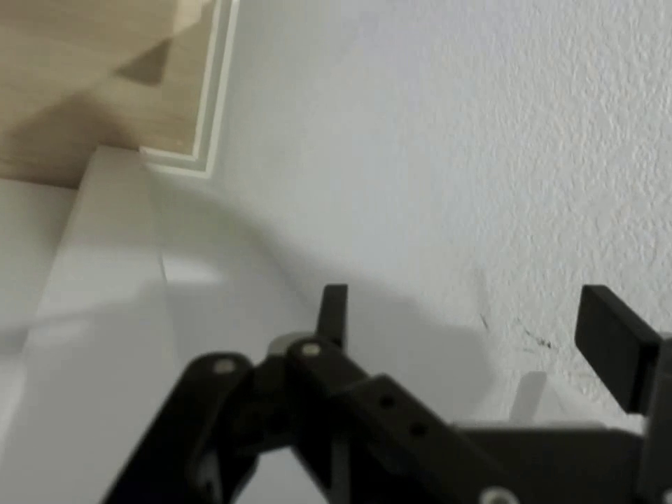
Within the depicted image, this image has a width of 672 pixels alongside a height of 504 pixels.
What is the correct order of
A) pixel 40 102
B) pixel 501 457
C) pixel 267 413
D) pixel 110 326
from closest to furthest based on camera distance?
pixel 501 457 → pixel 267 413 → pixel 110 326 → pixel 40 102

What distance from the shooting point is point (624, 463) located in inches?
3.30

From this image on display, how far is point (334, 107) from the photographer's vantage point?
55.8 cm

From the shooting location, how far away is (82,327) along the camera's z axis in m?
0.35

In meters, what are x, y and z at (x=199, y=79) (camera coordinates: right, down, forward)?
(-0.314, -0.400, 1.214)

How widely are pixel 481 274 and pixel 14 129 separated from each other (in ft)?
3.75

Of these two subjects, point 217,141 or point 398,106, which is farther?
point 217,141

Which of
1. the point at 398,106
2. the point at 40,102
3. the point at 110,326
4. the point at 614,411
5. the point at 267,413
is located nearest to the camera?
the point at 267,413

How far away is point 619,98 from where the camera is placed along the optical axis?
0.22 meters

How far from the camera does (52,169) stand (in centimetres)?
116.2

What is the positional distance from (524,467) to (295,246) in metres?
0.53

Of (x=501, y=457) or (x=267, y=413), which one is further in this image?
(x=267, y=413)

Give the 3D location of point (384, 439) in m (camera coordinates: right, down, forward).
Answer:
(0.008, 0.031, 0.083)

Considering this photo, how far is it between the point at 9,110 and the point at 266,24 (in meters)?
0.58

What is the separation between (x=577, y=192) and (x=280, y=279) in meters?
0.40

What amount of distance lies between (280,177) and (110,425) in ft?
1.59

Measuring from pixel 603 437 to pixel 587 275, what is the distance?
0.15 meters

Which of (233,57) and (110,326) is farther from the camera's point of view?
(233,57)

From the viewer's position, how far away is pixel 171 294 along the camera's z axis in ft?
1.58

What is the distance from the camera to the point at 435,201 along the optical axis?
35.2 cm

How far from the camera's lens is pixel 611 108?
8.92 inches

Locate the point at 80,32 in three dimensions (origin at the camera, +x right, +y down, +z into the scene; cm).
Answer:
(-52.8, -45.5, 110.0)

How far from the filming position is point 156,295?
42.8 centimetres
